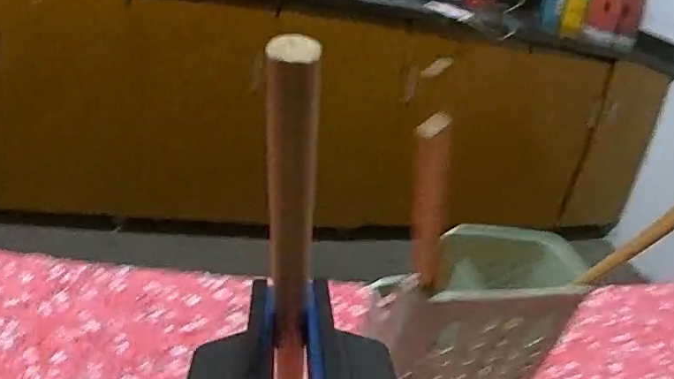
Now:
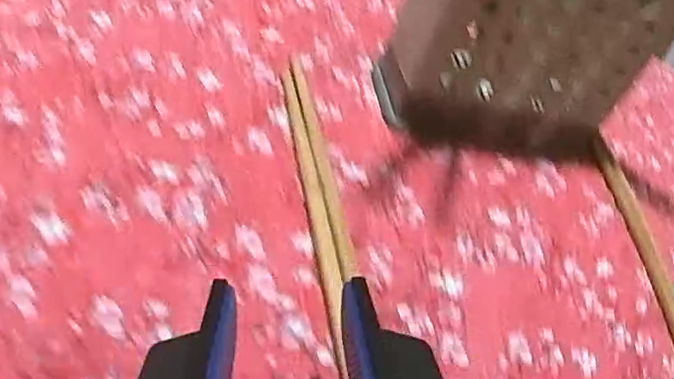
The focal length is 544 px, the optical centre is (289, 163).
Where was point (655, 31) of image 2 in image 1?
[542, 346]
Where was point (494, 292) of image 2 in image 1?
out of view
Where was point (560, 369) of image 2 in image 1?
out of view
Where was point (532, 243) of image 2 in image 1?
out of view
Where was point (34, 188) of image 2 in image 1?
out of view
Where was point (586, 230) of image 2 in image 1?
out of view
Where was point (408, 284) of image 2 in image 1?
out of view
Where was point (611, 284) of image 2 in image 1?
out of view
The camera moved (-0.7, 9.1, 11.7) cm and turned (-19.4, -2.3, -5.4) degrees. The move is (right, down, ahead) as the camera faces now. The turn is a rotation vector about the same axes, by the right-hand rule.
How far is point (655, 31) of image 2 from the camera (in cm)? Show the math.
Same point in image 1: (542, 346)
Lens distortion: too large to triangulate
Depth by eye ≈ 21.8 cm
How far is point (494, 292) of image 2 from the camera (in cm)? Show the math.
Same point in image 1: out of view, so can't triangulate
Depth by eye ≈ 20.2 cm
